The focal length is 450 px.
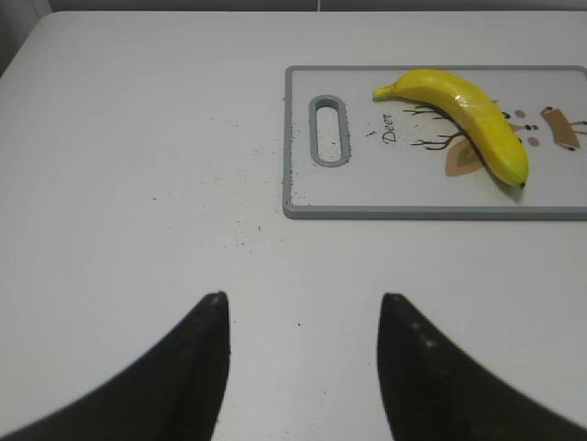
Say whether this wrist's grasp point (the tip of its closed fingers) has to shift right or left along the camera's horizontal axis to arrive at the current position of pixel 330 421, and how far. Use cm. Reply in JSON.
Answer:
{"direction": "right", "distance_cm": 2.1}

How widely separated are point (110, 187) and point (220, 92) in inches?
6.89

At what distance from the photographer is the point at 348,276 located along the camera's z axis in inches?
14.78

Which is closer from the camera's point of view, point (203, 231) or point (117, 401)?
point (117, 401)

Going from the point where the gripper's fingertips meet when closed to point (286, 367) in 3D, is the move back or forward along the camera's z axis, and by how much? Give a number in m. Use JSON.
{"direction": "forward", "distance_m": 0.210}

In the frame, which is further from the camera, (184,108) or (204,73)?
(204,73)

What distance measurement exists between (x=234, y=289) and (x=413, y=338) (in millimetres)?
291

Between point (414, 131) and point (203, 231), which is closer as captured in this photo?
point (203, 231)

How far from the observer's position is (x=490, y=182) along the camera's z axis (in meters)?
0.430

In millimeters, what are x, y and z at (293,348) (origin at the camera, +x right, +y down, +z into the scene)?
(-2, 105, 338)

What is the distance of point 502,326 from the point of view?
0.344 meters

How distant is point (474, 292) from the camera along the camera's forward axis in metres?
0.362

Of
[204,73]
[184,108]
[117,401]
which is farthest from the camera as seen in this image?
[204,73]

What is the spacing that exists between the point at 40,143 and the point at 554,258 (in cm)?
51.6

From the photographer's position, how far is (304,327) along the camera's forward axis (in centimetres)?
34.8

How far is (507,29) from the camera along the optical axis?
23.45 inches

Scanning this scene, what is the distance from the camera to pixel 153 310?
36.2 centimetres

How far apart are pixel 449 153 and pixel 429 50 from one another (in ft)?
0.610

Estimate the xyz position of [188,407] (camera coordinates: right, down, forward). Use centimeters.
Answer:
(-1.9, 3.6, 8.2)

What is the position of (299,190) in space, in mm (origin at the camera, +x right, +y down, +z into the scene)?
(3, -16, 433)

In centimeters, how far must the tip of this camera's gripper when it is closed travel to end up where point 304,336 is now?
23.3

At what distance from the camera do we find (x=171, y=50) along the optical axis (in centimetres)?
59.6

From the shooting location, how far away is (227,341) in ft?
0.377

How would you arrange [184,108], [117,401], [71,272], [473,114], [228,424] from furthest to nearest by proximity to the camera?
1. [184,108]
2. [473,114]
3. [71,272]
4. [228,424]
5. [117,401]

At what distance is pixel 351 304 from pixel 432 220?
0.115 meters

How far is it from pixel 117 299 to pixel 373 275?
211 mm

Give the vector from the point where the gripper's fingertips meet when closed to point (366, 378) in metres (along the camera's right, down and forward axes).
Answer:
(0.048, 0.089, 0.202)
